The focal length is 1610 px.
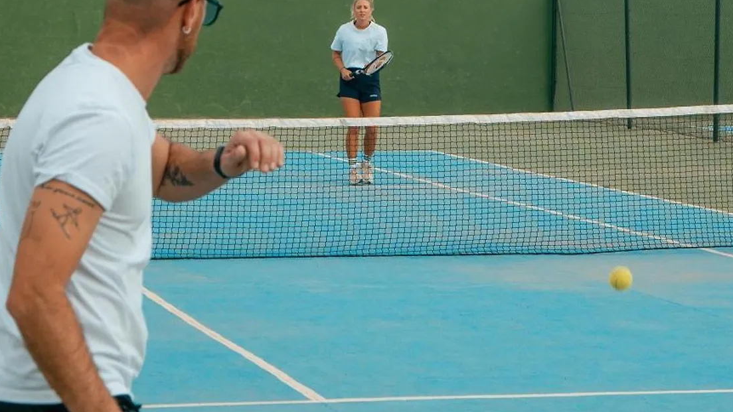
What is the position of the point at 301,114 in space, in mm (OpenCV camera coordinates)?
(-830, -1163, 20340)

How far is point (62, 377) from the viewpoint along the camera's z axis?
93.3 inches

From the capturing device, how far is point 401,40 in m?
20.6

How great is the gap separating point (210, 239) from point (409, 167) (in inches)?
203

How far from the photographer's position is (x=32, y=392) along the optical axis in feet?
8.36

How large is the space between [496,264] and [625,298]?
133 centimetres

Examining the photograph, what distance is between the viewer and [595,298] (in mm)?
8405

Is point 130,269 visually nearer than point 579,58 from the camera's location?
Yes

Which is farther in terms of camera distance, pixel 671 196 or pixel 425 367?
pixel 671 196

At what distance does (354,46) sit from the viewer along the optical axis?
13.3 m

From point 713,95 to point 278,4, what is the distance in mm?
5554

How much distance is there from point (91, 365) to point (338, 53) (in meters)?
11.5

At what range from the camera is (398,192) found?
1318 centimetres

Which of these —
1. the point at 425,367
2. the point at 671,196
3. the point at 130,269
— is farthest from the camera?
the point at 671,196

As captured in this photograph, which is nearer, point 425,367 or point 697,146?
point 425,367

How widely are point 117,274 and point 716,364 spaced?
4661 millimetres

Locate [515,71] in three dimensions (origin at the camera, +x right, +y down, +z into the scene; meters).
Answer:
(1.96, -1.77, 21.15)

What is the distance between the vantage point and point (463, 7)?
20.9 meters

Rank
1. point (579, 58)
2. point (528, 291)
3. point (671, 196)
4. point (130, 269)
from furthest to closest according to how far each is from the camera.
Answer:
point (579, 58), point (671, 196), point (528, 291), point (130, 269)

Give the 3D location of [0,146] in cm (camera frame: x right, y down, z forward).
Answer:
(-398, -65, 1736)

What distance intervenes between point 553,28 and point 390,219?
1021cm

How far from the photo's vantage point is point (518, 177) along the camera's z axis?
1452cm

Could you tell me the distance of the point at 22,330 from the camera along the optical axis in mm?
2367
